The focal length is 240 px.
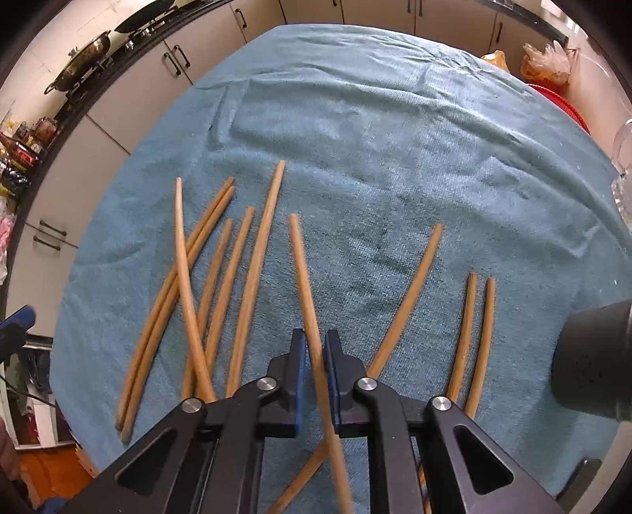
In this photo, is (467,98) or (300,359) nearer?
(300,359)

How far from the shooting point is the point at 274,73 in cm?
20.2

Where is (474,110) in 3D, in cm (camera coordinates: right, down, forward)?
(15.5, -15.6, 15.2)

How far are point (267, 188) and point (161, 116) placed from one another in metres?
0.227

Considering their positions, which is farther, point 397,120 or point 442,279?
point 397,120

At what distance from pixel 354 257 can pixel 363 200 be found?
0.038 m

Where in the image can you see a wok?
(83, 51)

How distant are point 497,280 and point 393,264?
7.3cm

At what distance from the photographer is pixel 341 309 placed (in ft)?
0.436

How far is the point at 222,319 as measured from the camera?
139 mm

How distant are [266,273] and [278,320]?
1.15 inches

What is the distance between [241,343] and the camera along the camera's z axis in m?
0.132

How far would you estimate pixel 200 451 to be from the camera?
52 mm

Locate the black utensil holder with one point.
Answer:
[591,367]

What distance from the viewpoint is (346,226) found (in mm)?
144

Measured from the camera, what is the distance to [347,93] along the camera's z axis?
17.5cm

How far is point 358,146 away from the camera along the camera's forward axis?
158mm

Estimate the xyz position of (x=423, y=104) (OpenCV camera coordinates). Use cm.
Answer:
(9.9, -14.9, 16.0)
